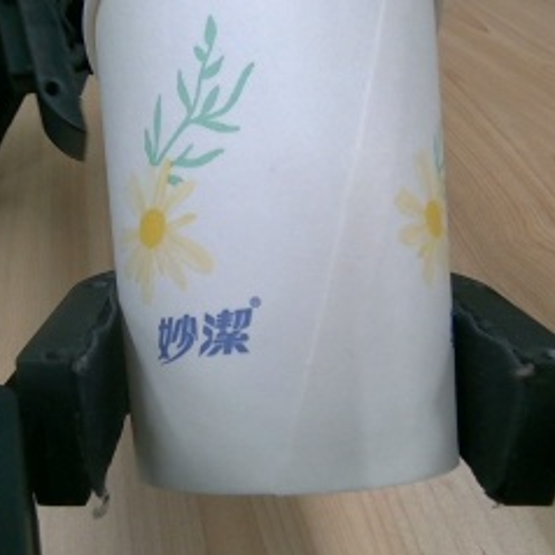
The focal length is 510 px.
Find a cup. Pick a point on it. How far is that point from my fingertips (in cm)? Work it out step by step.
Where the fingertips would meet: at (274, 309), depth ≈ 11.2 cm
Cup: at (283, 246), depth ≈ 6.9 cm
Forward = object depth - fingertip depth = 6.9 - 11.2 = -4.3 cm
Right of the fingertips ≈ -0.2 cm
Down from the fingertips ≈ -1.1 cm
Distance = sqrt(forward^2 + right^2 + down^2) = sqrt((-4.3)^2 + (-0.2)^2 + (-1.1)^2) = 4.4 cm
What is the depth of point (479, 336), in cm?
7.6
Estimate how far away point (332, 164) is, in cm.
6.8
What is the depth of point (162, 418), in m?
0.077
